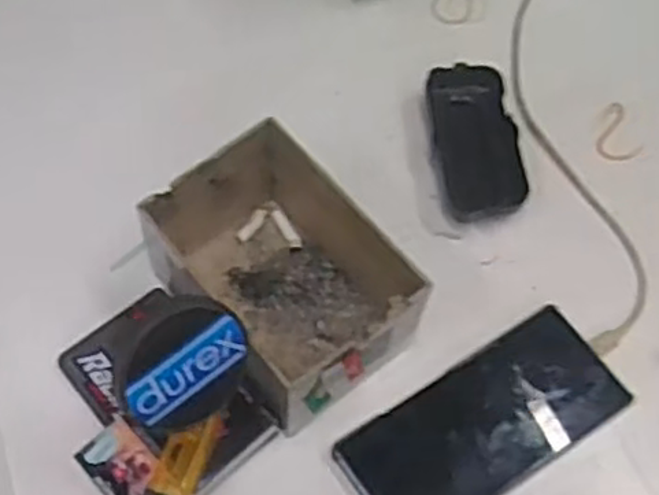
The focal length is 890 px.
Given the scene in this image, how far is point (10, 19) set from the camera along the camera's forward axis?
0.653m

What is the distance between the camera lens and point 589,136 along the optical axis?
622 mm

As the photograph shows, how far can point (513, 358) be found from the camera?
0.532 metres

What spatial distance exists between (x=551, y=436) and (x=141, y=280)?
26.2 cm

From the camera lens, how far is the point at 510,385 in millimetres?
525

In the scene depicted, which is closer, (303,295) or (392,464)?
(392,464)

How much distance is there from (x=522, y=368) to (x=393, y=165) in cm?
16.2

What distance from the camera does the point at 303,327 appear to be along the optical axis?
540 mm

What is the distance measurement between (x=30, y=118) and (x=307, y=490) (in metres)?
0.321

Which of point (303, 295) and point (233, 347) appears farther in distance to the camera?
point (303, 295)

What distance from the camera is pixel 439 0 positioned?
2.211 feet

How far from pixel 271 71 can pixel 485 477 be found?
12.36 inches

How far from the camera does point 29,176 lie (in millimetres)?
592

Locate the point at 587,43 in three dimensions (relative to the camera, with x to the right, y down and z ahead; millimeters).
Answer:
(178, -140, 652)

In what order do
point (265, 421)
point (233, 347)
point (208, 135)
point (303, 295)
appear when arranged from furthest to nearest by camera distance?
point (208, 135) > point (303, 295) > point (265, 421) > point (233, 347)

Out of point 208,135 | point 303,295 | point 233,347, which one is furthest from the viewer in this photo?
point 208,135

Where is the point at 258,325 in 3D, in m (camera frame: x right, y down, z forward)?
(-0.044, 0.048, 0.540)

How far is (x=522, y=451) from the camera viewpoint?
0.510 meters

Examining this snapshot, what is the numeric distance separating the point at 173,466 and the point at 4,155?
0.262 metres

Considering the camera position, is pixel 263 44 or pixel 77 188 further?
pixel 263 44

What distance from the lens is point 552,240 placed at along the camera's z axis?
58.1 centimetres

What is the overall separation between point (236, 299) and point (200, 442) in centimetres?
10.3

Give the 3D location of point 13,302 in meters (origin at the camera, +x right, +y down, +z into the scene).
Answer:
(-0.196, 0.034, 0.542)
